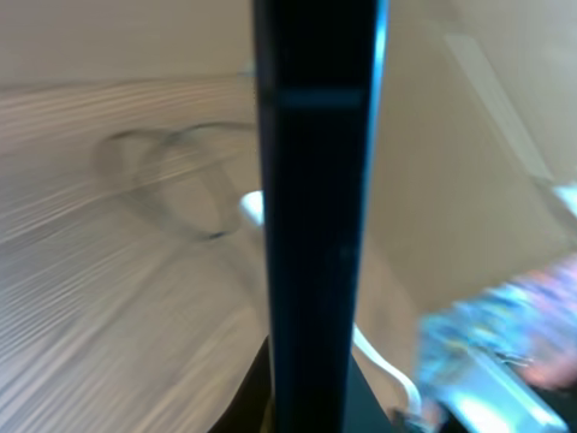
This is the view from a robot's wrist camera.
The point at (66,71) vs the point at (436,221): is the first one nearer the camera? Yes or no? yes
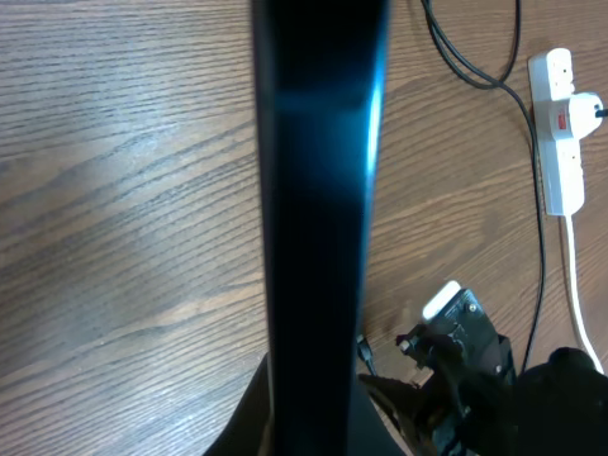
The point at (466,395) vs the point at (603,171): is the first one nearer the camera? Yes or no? yes
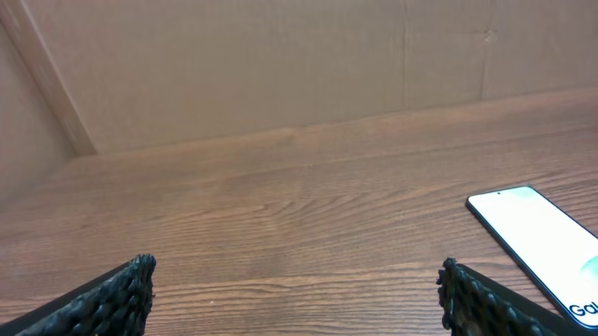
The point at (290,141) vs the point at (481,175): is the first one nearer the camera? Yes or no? no
